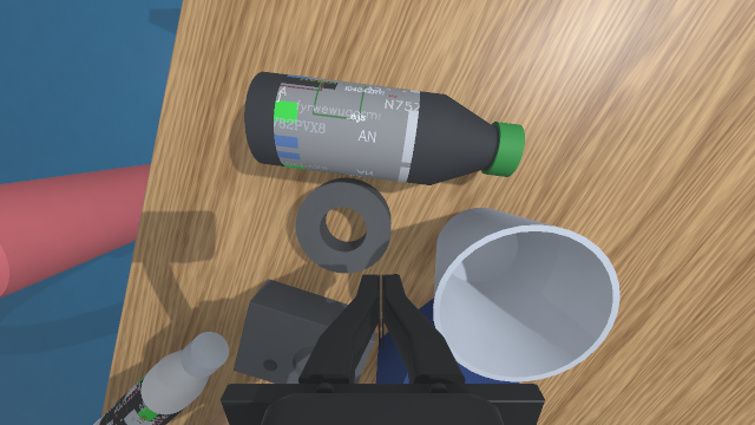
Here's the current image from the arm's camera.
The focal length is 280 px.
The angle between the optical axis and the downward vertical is 16°.
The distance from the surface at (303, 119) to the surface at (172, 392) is 23 cm.
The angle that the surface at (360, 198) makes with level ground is 0°.
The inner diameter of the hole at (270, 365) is 1 cm.
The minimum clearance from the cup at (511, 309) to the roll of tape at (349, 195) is 3 cm.
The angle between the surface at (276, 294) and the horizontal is 90°.
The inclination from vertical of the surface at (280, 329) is 90°.
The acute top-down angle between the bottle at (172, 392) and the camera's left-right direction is 44°.
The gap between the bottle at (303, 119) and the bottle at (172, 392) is 15 cm.
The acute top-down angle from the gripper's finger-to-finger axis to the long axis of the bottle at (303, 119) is 8°.
